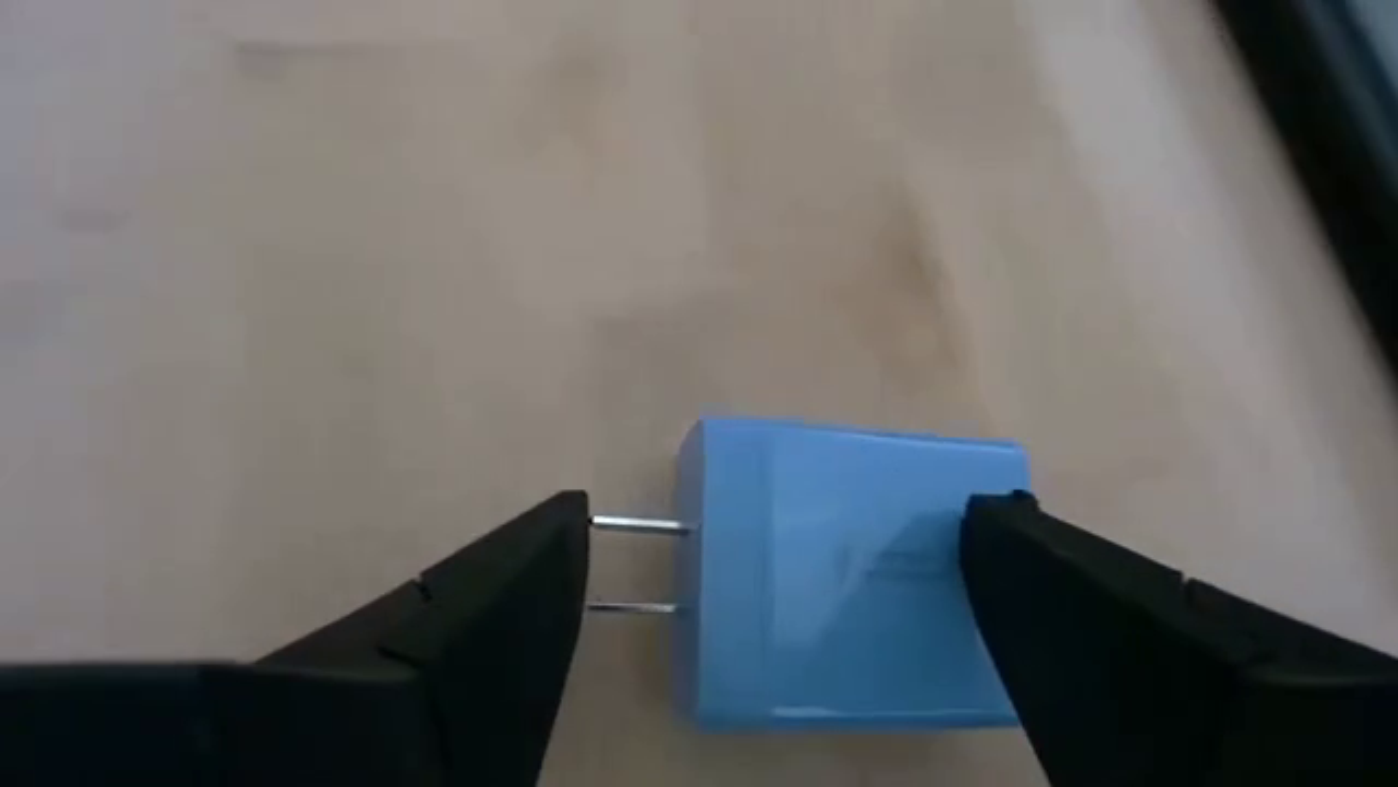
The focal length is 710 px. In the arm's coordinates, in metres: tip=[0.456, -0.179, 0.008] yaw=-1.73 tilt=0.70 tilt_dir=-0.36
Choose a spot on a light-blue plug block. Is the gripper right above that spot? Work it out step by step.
Light-blue plug block: at (859, 573)
Where the gripper would land: (771, 518)
Error right in the picture ≈ 0.011 m
Error up in the picture ≈ -0.008 m
Picture right, in the arm's axes = (cos(yaw), sin(yaw)) = (cos(-1.73), sin(-1.73)) = (-0.159, -0.987)
Picture up, in the arm's axes = (-sin(yaw), cos(yaw)) = (0.987, -0.159)
Move = error right × picture right + error up × picture up = 0.011 × (-0.159, -0.987) + (-0.008) × (0.987, -0.159) = (-0.010, -0.010) m
New position = tip + move = (0.456, -0.179) + (-0.010, -0.010) = (0.446, -0.189) m
Length of the move = √((-0.010)² + (-0.010)²) = 0.014 m
Lined up (within 0.02 m)? 0.014 < 0.02, so yes
